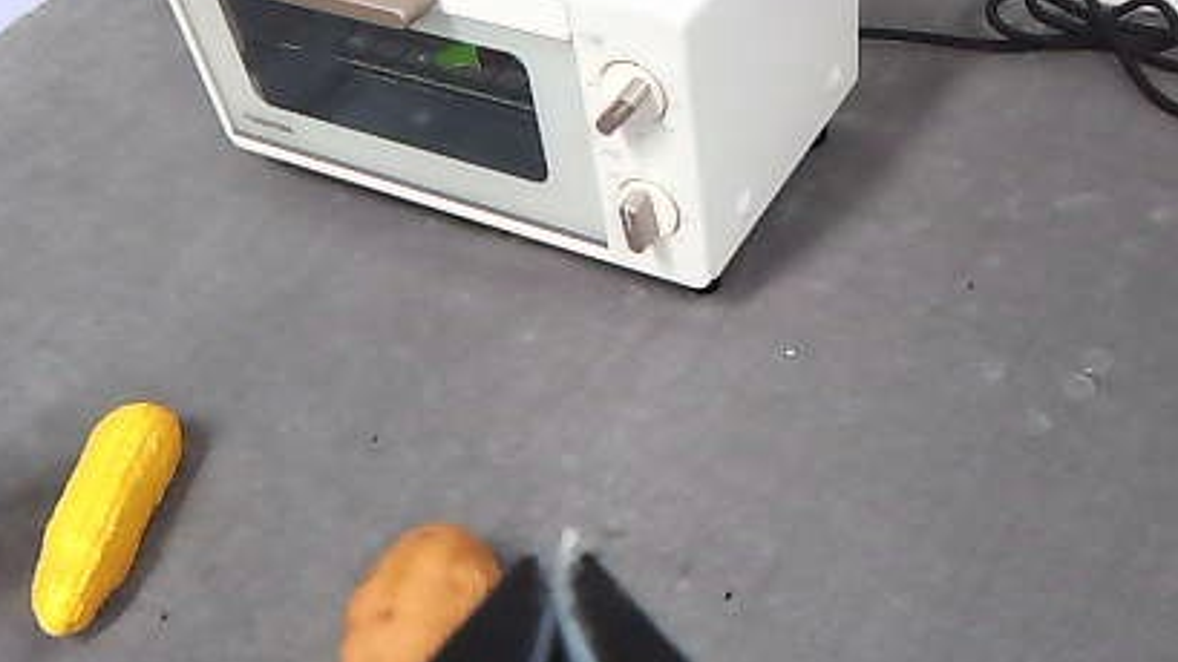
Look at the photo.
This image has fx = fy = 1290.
In the real scene, the potato at x=433, y=577 and the corn at x=113, y=490 are separated by 19.2 centimetres, point to point.
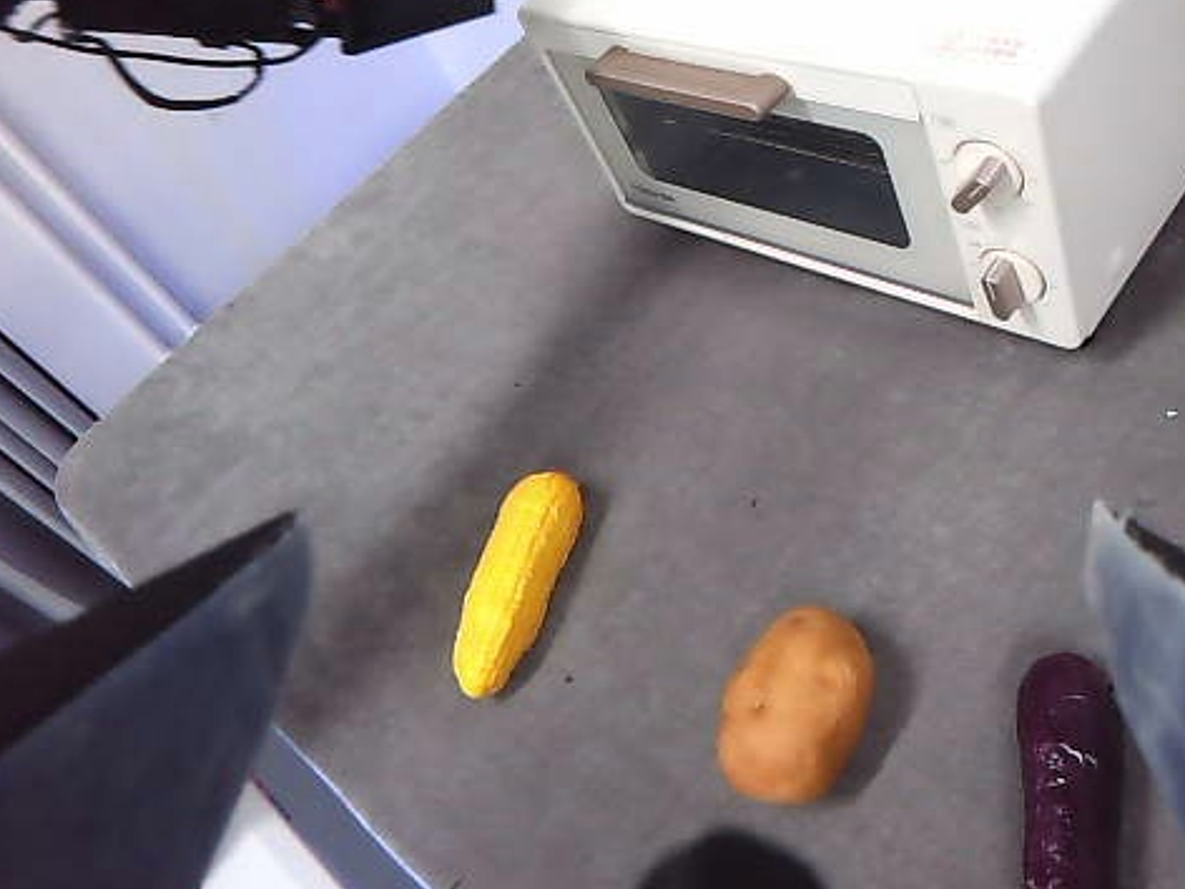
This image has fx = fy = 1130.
In the real scene, the oven handle at x=714, y=89 and the eggplant at x=1073, y=739 are separated by 36.2 centimetres, point to point.
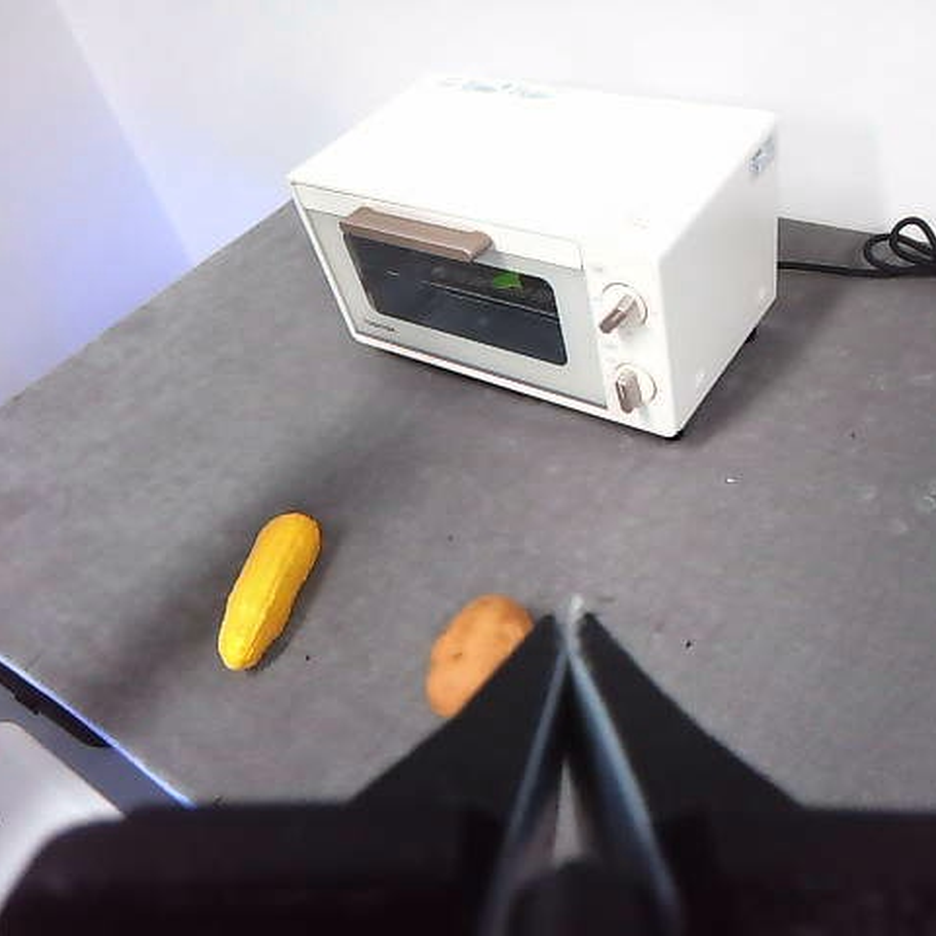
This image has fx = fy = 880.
In the real scene, the corn at x=279, y=560 and the potato at x=488, y=628 are separated by 19.4 centimetres, point to point.
